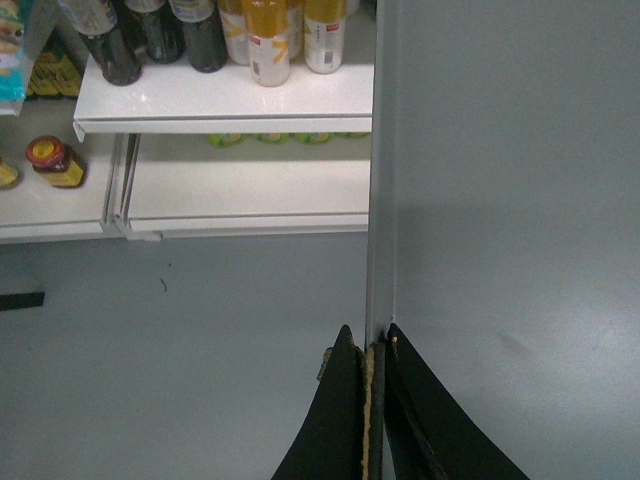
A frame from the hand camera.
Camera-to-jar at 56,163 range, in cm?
79.7 centimetres
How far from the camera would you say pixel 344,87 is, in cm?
67.4 centimetres
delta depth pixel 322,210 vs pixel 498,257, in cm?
75.4 centimetres
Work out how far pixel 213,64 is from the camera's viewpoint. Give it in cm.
66.2 centimetres
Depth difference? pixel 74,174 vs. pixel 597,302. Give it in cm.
73.4 centimetres
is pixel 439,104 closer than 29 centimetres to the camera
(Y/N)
Y
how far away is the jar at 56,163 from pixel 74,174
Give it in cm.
4.9 centimetres
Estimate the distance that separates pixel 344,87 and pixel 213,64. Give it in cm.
21.9 centimetres
